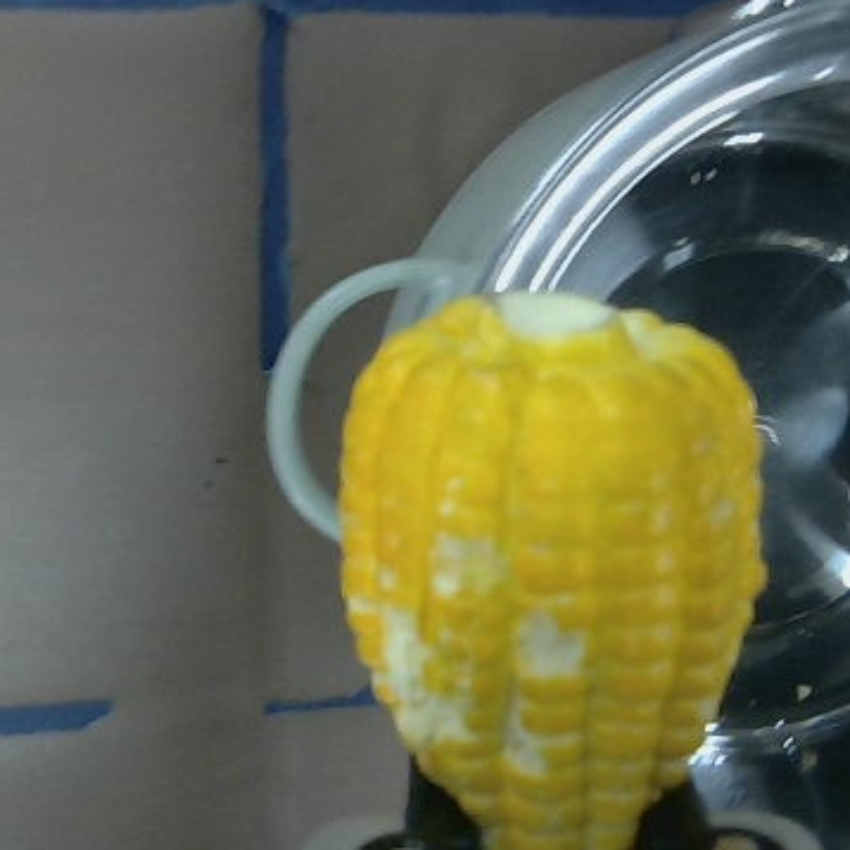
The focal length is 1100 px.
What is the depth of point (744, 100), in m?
0.27
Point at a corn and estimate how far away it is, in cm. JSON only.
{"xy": [552, 487], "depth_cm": 11.5}
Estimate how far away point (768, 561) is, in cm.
39.0
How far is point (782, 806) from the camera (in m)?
0.34
